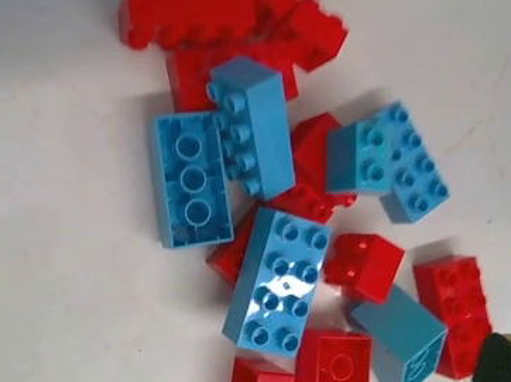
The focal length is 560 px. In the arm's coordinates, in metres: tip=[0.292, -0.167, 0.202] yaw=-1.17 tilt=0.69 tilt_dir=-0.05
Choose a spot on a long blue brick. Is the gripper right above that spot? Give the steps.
Long blue brick: pixel (184, 140)
Spot straight below the gripper: (94, 290)
Gap right in the image ≈ 0.039 m
Gap up in the image ≈ 0.072 m
Image right, in the arm's axes = (cos(yaw), sin(yaw)) = (cos(-1.17), sin(-1.17)) = (0.390, -0.921)
Image up, in the arm's axes = (-sin(yaw), cos(yaw)) = (0.921, 0.390)
Move = gap right × image right + gap up × image up = 0.039 × (0.390, -0.921) + 0.072 × (0.921, 0.390) = (0.082, -0.008) m
New position = tip + move = (0.292, -0.167) + (0.082, -0.008) = (0.374, -0.175) m
Length of the move = √(0.082² + (-0.008)²) = 0.082 m
Lined up (within 0.02 m)? 0.082 ≥ 0.02, so no
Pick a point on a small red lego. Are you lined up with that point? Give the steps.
Small red lego: pixel (448, 284)
Spot straight below the gripper: (94, 290)
Gap right in the image ≈ 0.190 m
Gap up in the image ≈ -0.002 m
Image right, in the arm's axes = (cos(yaw), sin(yaw)) = (cos(-1.17), sin(-1.17)) = (0.390, -0.921)
Image up, in the arm's axes = (-sin(yaw), cos(yaw)) = (0.921, 0.390)
Move = gap right × image right + gap up × image up = 0.190 × (0.390, -0.921) + (-0.002) × (0.921, 0.390) = (0.072, -0.176) m
New position = tip + move = (0.292, -0.167) + (0.072, -0.176) = (0.364, -0.343) m
Length of the move = √(0.072² + (-0.176)²) = 0.190 m
Lined up (within 0.02 m)? 0.190 ≥ 0.02, so no
